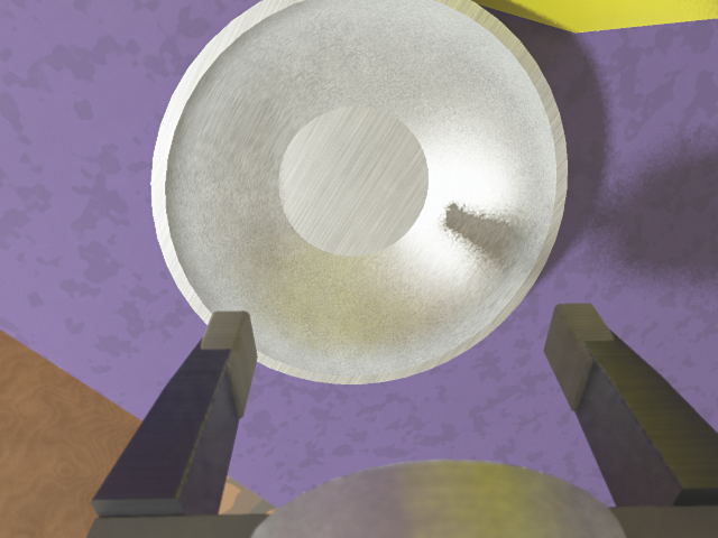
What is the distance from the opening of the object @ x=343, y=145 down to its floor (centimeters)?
4.3 cm.
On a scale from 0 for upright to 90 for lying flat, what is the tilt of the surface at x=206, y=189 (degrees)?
41 degrees.
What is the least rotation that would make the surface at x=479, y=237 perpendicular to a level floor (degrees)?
47 degrees.
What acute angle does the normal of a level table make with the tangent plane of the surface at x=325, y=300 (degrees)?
50 degrees.
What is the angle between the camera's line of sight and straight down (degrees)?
25 degrees.
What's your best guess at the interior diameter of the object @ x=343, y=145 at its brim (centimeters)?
14.2 cm.
